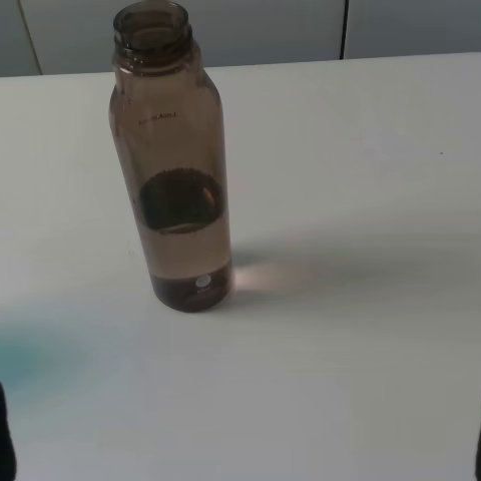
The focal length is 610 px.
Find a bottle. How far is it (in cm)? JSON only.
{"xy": [166, 117], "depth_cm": 31.8}
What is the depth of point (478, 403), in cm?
39.8
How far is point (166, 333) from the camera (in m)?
0.438
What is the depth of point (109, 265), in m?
0.480
